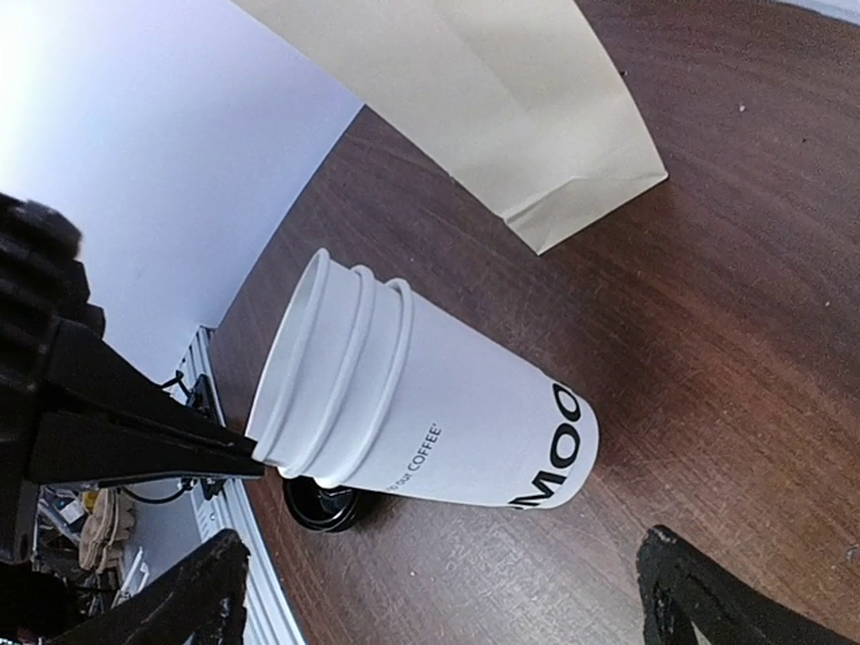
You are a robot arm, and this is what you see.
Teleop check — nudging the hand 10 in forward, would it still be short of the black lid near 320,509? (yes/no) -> no
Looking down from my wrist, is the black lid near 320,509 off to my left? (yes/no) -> yes
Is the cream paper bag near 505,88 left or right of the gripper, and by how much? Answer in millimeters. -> right: 33 mm
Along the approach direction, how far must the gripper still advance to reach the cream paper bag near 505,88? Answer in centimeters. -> 17.6 cm
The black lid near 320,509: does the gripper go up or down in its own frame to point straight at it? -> down
